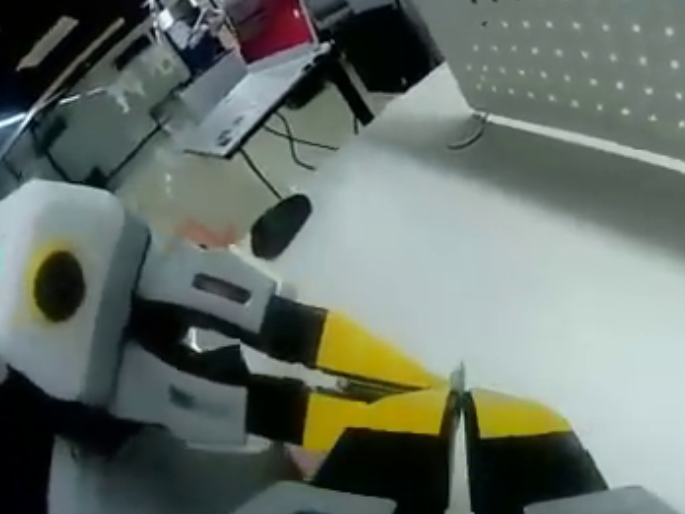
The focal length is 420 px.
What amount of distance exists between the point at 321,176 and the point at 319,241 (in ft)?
0.475

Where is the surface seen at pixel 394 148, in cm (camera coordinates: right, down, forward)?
(6.6, -14.0, 52.3)

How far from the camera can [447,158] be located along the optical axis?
0.442 m

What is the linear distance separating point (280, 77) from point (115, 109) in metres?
5.673

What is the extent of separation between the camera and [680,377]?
0.175 meters

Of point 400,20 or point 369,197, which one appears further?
point 400,20

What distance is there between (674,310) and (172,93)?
618.6cm

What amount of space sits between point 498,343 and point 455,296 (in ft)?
0.199

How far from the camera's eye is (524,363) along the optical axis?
0.250m

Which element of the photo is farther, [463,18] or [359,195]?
[359,195]

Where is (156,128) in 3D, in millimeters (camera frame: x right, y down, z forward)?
(-2792, -1678, 5432)

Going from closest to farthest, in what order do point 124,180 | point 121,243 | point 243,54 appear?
point 121,243, point 243,54, point 124,180

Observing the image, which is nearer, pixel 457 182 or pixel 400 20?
pixel 457 182

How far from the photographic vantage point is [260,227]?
529 millimetres

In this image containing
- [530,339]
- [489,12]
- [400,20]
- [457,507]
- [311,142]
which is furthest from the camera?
[311,142]

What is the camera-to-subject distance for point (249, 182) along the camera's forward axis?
10.312 feet

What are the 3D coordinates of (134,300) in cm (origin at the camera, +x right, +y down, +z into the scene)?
(-8.6, 2.0, 15.6)

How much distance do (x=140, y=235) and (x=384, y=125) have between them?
1.608 feet

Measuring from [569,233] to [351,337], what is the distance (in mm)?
228

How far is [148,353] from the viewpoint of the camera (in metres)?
0.150

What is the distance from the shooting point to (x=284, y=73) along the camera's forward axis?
69.5 centimetres

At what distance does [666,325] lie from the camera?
0.198 meters

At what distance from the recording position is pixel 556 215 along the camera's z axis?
305mm
